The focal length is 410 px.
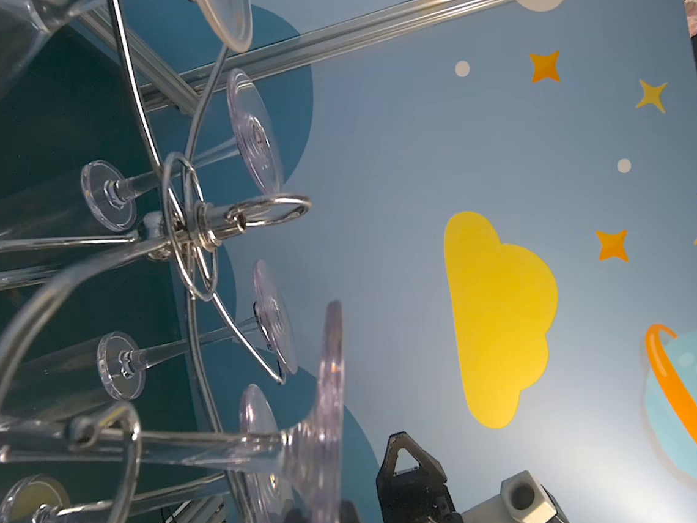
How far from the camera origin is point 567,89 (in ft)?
2.425

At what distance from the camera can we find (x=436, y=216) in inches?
29.71

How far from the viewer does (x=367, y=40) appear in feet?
2.515

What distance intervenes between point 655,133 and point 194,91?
0.800m

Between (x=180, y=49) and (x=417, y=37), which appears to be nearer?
(x=180, y=49)

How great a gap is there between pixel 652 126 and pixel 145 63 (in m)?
0.827

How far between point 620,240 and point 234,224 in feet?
2.466

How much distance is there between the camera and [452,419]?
0.741m

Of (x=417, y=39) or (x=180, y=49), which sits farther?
(x=417, y=39)

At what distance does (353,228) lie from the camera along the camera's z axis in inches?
30.28

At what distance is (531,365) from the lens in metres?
0.732

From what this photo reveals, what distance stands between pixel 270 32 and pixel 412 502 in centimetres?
70.8

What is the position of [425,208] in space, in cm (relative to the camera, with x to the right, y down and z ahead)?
(13.4, -8.3, 75.7)

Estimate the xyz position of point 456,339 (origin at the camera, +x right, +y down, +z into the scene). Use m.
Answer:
(0.190, 0.135, 0.745)

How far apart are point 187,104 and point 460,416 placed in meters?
0.744

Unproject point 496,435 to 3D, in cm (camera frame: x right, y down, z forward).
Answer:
(25.8, 29.0, 73.3)

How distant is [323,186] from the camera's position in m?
0.777

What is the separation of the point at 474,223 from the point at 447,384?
27.0 cm

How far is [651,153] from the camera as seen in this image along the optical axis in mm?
724

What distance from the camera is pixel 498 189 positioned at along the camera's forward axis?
0.745 m
